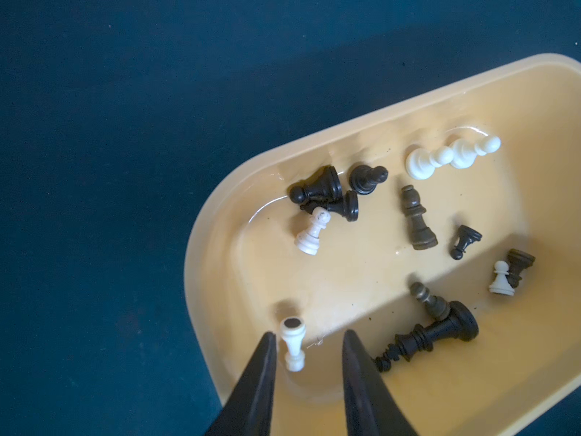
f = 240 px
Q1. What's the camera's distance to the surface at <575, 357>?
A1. Approx. 0.127 m.

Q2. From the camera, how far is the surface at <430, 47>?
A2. Approx. 0.173 m.

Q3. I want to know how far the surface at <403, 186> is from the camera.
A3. Approx. 0.171 m.

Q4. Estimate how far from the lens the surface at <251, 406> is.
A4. Approx. 0.063 m.

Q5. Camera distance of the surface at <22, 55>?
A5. Approx. 0.145 m.

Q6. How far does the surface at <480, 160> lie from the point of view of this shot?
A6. Approx. 0.177 m.

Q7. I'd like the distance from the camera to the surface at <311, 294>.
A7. Approx. 0.164 m.

